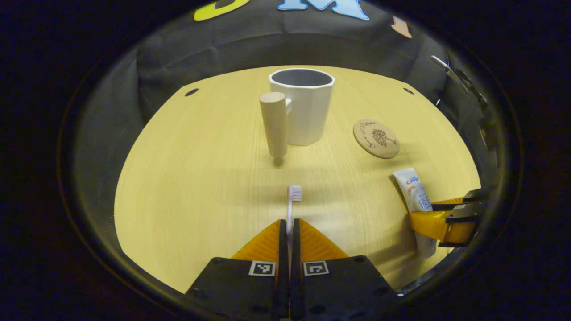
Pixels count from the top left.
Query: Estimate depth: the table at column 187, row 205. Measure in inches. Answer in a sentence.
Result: The estimated depth of the table at column 187, row 205 from the camera is 6.3 inches.
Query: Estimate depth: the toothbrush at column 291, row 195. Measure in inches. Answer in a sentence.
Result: The estimated depth of the toothbrush at column 291, row 195 from the camera is 6.4 inches.
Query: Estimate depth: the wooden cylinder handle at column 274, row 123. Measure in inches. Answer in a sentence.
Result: The estimated depth of the wooden cylinder handle at column 274, row 123 from the camera is 4.8 inches.
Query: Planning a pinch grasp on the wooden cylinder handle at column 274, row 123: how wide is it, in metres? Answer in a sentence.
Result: The wooden cylinder handle at column 274, row 123 is roughly 0.020 metres across.
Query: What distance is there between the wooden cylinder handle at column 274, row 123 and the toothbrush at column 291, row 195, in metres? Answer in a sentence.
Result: Taking depth into account, the wooden cylinder handle at column 274, row 123 and the toothbrush at column 291, row 195 are 0.093 metres apart.
